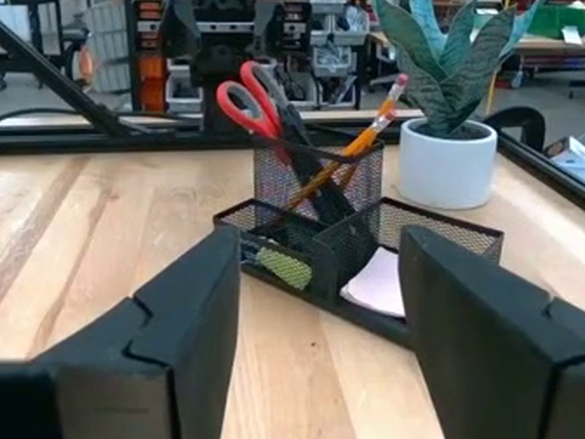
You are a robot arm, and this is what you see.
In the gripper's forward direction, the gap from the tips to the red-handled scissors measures 38.6 centimeters.
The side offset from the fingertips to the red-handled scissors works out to 1.6 centimeters left.
